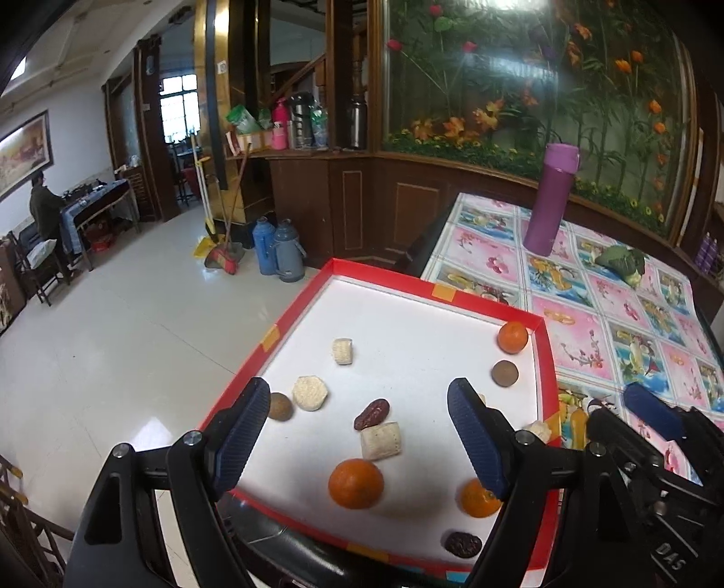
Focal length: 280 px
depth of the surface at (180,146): 299 cm.
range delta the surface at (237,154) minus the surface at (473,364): 129 cm.
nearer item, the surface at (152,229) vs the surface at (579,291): The surface at (579,291).
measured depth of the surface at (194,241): 226 cm.
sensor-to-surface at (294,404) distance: 21 cm.
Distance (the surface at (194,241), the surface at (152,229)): 116 cm.
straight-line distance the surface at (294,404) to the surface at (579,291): 47 cm.
